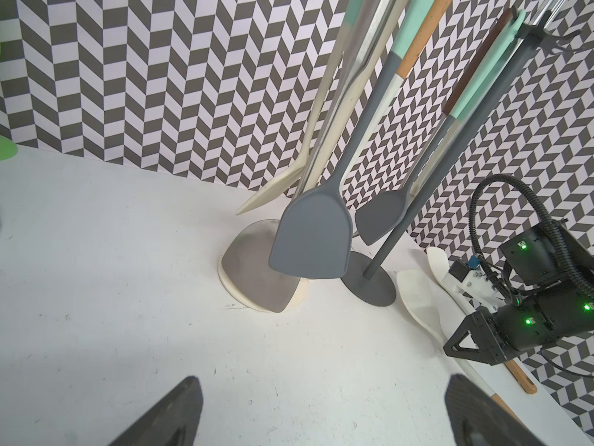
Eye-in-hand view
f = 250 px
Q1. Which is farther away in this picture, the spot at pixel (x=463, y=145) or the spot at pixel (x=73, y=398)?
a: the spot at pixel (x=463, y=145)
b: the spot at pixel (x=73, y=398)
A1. a

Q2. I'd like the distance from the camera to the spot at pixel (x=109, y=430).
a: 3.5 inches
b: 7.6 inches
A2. b

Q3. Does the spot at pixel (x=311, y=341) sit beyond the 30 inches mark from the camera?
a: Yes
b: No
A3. b

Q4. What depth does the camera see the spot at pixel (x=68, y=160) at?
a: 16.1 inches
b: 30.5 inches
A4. a

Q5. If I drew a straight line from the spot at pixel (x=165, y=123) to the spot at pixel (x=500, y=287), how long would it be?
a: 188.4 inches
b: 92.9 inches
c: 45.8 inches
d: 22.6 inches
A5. d

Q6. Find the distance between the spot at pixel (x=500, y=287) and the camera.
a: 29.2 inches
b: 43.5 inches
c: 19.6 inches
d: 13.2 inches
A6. d

